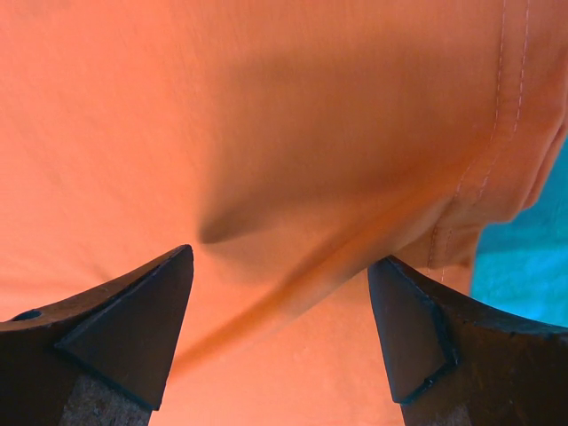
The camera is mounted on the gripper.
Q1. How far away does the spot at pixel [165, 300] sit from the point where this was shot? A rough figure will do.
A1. 12 cm

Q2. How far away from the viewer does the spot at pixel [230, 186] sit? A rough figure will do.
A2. 14 cm

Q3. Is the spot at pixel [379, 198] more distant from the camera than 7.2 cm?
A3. Yes

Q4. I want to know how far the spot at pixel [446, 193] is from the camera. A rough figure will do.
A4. 12 cm

